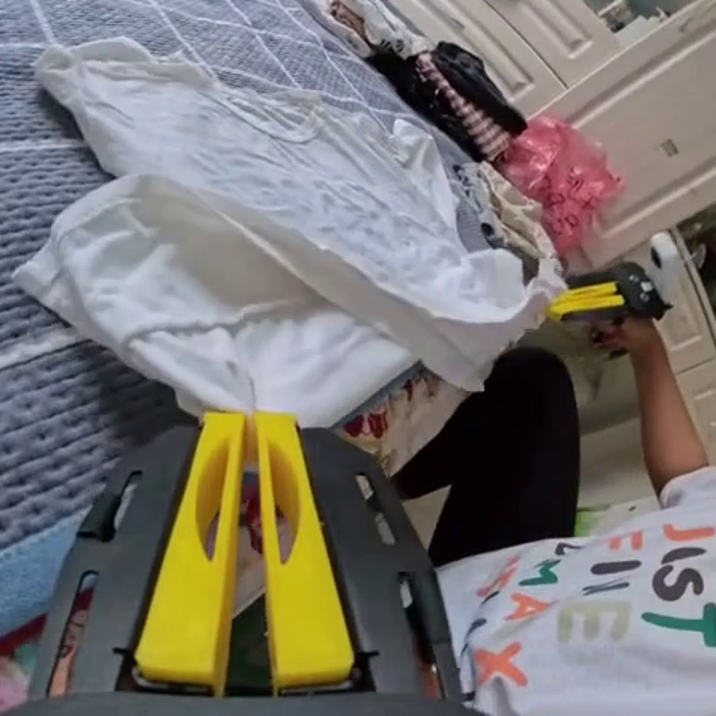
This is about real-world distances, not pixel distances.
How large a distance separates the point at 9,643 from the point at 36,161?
32.5cm

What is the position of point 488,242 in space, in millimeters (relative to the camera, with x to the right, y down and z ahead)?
(286, -248, 907)

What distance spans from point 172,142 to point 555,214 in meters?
1.149

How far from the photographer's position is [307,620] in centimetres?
6.4

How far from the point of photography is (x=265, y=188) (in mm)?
411

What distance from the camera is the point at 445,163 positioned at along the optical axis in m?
0.963

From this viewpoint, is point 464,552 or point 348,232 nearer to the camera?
point 348,232

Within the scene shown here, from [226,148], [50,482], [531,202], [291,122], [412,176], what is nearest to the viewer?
[50,482]

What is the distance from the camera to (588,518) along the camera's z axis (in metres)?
1.657

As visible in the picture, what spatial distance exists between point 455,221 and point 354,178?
0.252m

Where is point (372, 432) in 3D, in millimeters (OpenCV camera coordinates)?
(15, 69, 401)

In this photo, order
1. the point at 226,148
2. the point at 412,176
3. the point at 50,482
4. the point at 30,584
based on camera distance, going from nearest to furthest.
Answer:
1. the point at 30,584
2. the point at 50,482
3. the point at 226,148
4. the point at 412,176

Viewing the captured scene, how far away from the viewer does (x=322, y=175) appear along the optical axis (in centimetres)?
51.7

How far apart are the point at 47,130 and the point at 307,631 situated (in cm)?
38.9

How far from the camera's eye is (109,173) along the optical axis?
0.283 m

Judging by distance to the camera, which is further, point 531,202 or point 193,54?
point 531,202

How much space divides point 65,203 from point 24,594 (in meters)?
0.257

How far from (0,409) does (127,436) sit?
7.5 cm

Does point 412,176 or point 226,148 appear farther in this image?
point 412,176

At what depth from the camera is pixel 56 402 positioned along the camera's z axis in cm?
19.3

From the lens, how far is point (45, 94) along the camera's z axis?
0.896 feet

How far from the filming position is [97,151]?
0.277 m

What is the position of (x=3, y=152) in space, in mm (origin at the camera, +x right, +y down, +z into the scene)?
(-247, -167, 222)
